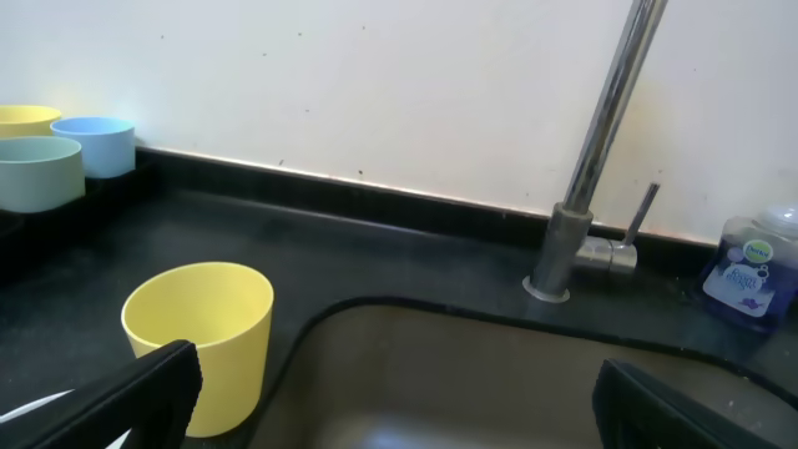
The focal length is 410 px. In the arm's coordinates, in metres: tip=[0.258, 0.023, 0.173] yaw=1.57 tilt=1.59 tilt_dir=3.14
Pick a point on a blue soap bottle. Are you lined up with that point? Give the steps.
Blue soap bottle: pixel (748, 277)
Spot straight below the gripper: below the picture
Offset right in the picture: about 0.343 m
Offset up in the picture: about 0.256 m
Picture right, in the arm's axes = (cos(yaw), sin(yaw)) = (cos(1.57), sin(1.57)) = (0.001, 1.000)
Picture up, in the arm's axes = (-sin(yaw), cos(yaw)) = (-1.000, 0.001)
Move = offset right * picture right + offset up * picture up = 0.343 * (0.001, 1.000) + 0.256 * (-1.000, 0.001) = (-0.256, 0.343) m
New position = tip + move = (0.258, 0.023) + (-0.256, 0.343) = (0.002, 0.366) m
Distance to move = sqrt((-0.256)^2 + 0.343^2) = 0.428 m
Lined up (within 0.02 m)? 0.428 >= 0.02, so no
